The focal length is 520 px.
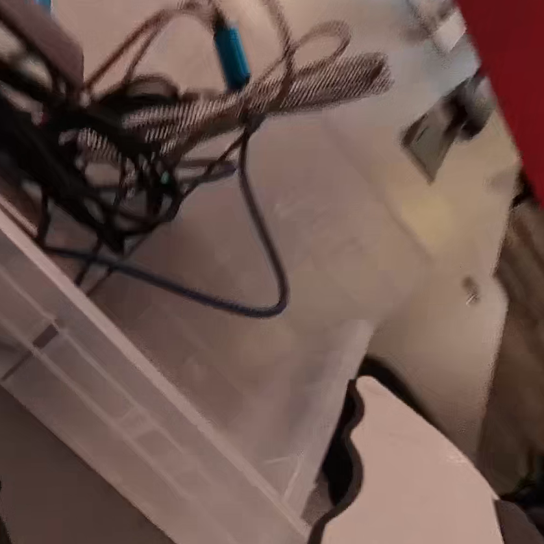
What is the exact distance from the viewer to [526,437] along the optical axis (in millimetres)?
2395

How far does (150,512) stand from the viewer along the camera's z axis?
231mm

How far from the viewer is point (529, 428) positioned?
8.083 ft

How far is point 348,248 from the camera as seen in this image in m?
0.372

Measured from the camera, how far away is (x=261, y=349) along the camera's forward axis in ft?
1.182

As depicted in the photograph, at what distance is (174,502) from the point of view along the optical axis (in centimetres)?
20.8

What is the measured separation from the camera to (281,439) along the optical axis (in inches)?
12.11
